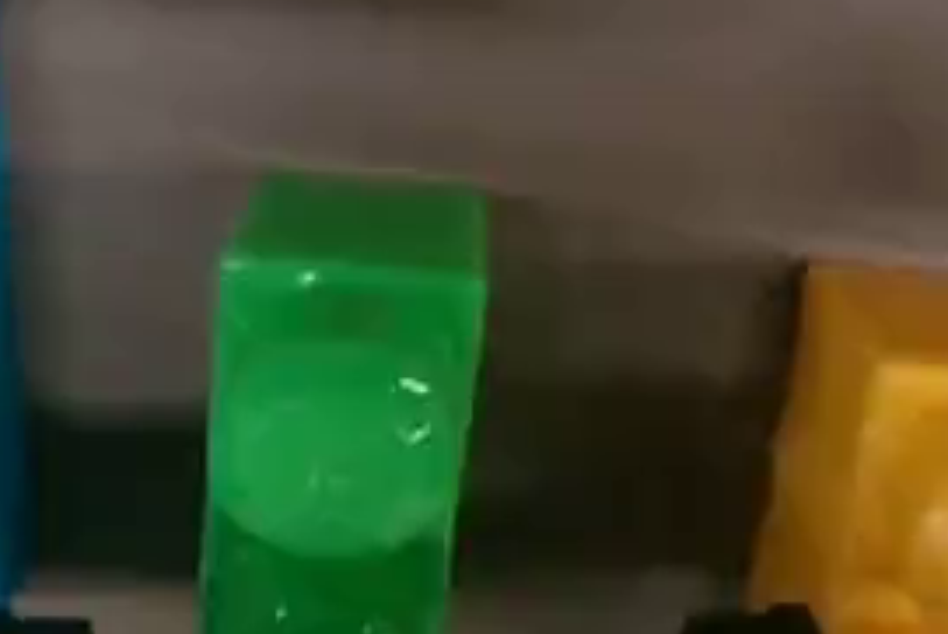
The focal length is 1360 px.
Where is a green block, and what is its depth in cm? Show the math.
Location: (351, 299)
Endpoints: (212, 473), (457, 491)
Span in the image = √((457 − 212)² + (491 − 473)²) = 246 px
Actual span ≈ 2.6 cm
Distance = focal length × actual span / span in the image = 1360 × 2.6 / 246 = 14.4 cm
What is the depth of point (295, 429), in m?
0.141
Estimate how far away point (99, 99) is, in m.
0.186
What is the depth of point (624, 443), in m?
0.201
